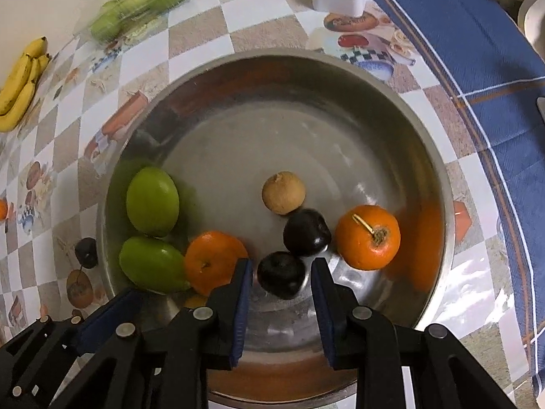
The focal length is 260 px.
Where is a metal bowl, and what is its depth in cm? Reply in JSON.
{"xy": [251, 116], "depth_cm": 18.2}
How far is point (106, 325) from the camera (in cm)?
10.9
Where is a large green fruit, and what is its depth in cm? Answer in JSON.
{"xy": [147, 260], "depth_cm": 14.6}
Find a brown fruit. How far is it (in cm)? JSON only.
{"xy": [283, 191], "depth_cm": 14.6}
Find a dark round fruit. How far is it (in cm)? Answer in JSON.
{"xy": [306, 234], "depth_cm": 14.0}
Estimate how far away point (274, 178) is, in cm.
14.9
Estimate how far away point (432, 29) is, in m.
0.173
